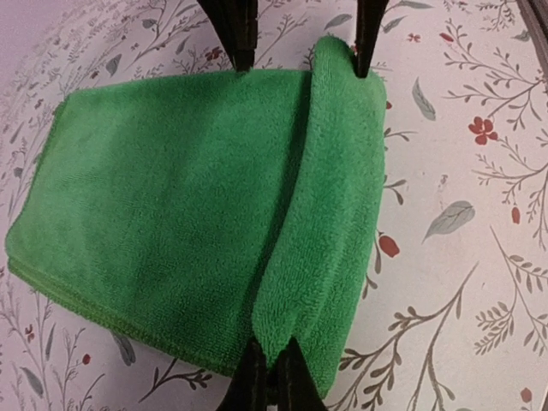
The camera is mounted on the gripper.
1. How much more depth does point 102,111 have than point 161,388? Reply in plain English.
Point 102,111 is farther by 0.058 m.
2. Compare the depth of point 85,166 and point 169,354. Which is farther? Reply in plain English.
Point 85,166 is the farther one.
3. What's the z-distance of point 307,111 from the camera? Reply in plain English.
0.134 m or so.
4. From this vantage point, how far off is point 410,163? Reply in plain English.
Point 410,163 sits about 0.131 m away.
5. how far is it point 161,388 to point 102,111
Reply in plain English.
About 0.179 m, straight-line.
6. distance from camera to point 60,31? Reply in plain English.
Roughly 0.336 m from the viewpoint.
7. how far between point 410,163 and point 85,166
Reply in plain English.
approx 0.191 m
